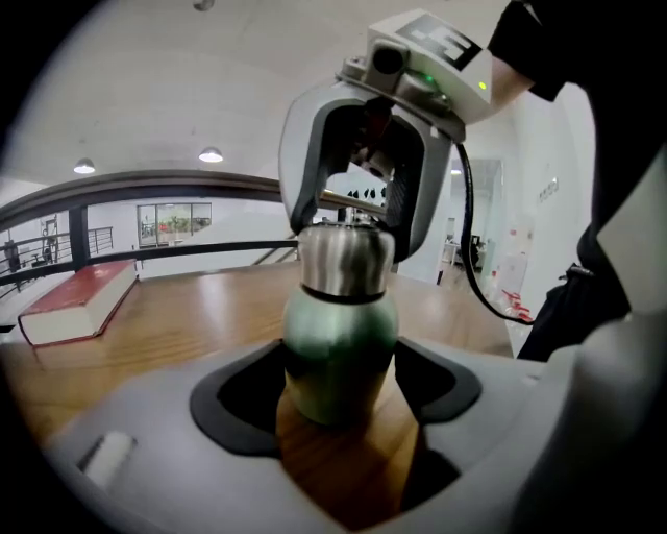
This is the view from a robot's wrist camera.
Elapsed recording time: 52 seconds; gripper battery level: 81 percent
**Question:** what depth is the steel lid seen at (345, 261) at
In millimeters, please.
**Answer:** Roughly 65 millimetres from the viewpoint.

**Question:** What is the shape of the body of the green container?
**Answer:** Rounded and bulbous

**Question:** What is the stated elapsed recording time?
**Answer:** The stated elapsed recording time is 52 seconds.

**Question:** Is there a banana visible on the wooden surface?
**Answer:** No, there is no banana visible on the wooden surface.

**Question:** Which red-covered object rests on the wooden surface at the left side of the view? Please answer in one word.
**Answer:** Book

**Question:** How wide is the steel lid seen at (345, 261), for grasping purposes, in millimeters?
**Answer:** About 43 millimetres across.

